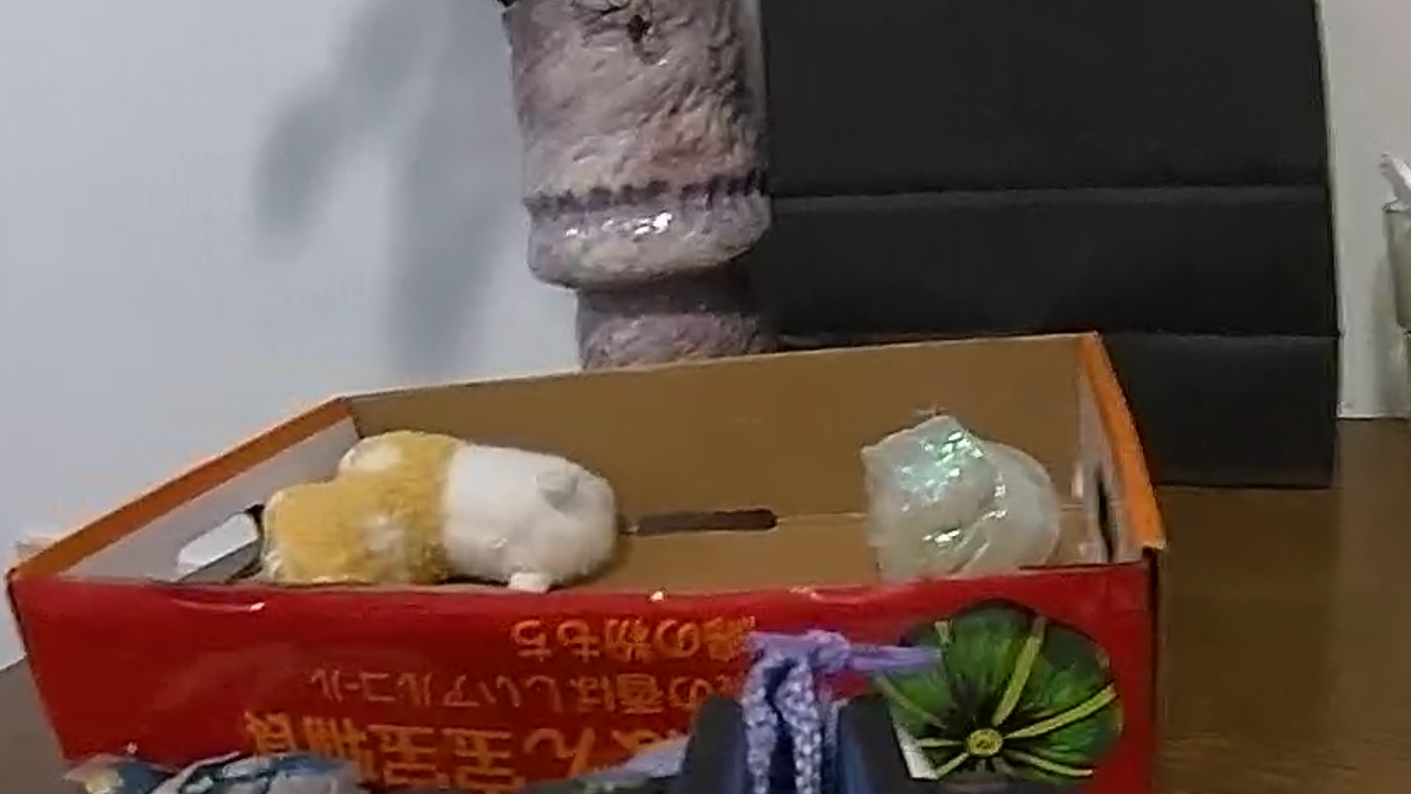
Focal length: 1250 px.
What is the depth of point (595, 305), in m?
0.627
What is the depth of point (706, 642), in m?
0.275
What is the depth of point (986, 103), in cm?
52.0
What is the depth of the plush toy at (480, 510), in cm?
48.0
